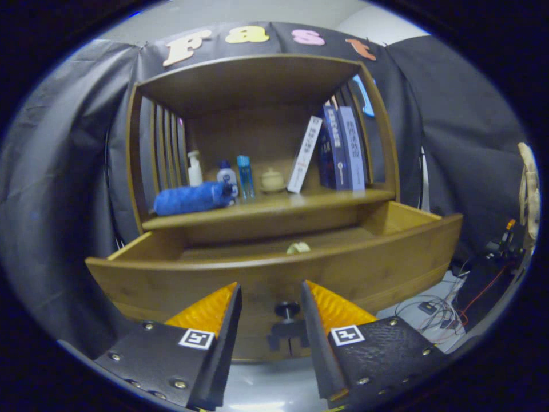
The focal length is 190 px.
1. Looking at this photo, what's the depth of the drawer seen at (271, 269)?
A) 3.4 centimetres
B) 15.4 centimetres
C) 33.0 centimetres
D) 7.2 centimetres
B) 15.4 centimetres
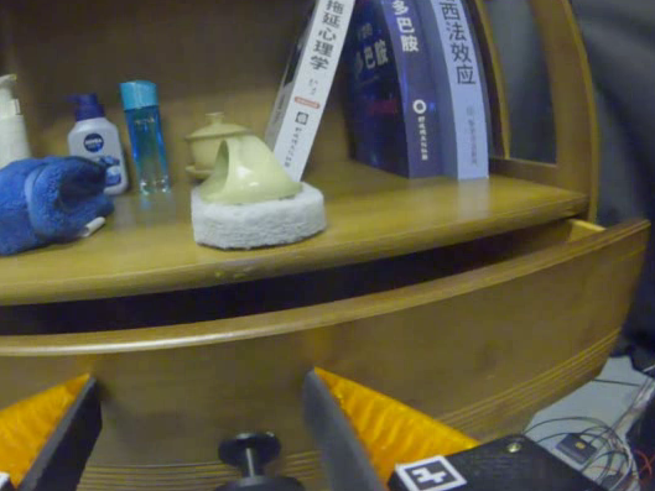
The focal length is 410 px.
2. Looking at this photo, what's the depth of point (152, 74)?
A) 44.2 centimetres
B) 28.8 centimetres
A) 44.2 centimetres
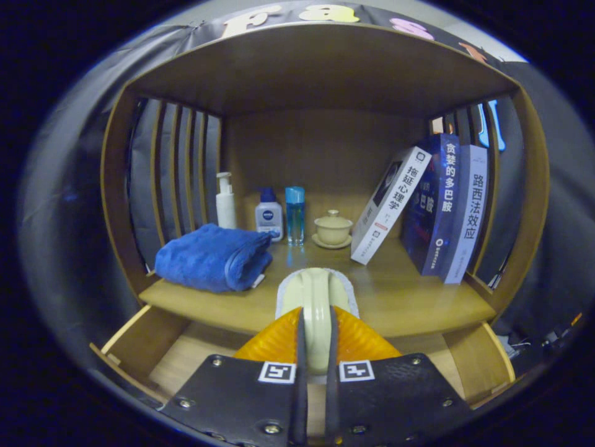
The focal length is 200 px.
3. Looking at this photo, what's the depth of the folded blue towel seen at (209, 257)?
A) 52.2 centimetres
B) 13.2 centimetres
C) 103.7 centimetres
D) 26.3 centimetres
D) 26.3 centimetres
